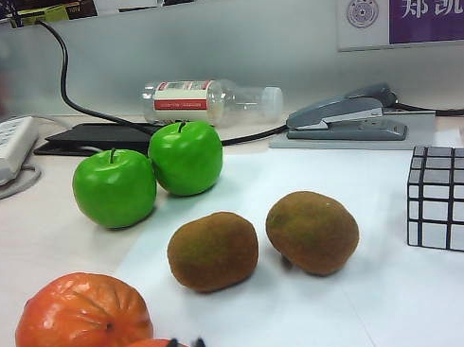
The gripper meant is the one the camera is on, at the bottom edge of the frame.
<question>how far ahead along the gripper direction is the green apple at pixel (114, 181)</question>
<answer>Roughly 27.6 centimeters ahead of the tips.</answer>
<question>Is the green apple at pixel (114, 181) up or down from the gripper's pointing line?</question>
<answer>You'd move down.</answer>
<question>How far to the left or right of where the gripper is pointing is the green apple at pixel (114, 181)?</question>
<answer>10.1 centimeters left.</answer>
